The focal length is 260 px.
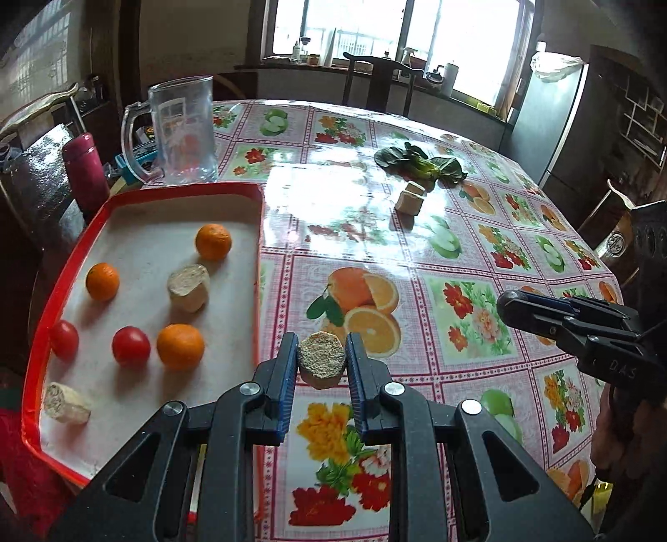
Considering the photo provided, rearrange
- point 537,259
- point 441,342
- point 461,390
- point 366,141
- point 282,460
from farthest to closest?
point 366,141 > point 537,259 > point 441,342 > point 461,390 > point 282,460

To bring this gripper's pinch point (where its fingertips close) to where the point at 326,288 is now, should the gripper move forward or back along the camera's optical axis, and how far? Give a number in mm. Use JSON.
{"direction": "forward", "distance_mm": 94}

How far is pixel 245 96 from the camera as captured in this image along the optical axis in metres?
1.282

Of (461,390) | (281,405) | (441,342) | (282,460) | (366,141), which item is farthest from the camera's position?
(366,141)

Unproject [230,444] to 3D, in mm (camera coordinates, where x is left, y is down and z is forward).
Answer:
(24, 46, 55)

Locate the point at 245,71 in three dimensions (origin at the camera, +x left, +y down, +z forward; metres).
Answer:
(0.465, -1.247, 1.167)

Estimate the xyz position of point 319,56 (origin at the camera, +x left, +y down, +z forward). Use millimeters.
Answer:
(8, -1333, 1164)

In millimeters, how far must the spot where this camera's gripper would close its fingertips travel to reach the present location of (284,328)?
70

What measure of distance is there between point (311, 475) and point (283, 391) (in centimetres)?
9.9

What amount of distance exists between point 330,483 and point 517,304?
0.166m

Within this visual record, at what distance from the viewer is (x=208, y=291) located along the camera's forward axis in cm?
18.6

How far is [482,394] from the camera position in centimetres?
16.9

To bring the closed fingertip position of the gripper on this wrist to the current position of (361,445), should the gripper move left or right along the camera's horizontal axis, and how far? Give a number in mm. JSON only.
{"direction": "right", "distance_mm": 27}

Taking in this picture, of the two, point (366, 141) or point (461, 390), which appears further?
point (366, 141)

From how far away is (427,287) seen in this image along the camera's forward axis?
0.787 feet

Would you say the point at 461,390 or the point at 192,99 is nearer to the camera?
the point at 461,390

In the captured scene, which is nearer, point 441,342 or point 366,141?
point 441,342

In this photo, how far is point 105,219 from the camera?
0.736 ft

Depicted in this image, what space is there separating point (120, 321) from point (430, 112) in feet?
5.821

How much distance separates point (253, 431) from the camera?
6.6 centimetres

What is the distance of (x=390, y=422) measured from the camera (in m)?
0.068

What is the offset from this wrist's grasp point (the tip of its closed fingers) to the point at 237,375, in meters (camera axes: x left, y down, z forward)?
(0.058, 0.036, 0.032)

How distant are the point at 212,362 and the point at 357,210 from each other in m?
0.235

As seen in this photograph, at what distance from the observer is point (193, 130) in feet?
0.804

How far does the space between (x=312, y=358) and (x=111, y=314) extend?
0.633 feet

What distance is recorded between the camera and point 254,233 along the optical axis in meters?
0.256

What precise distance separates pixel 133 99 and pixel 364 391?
76.20 inches
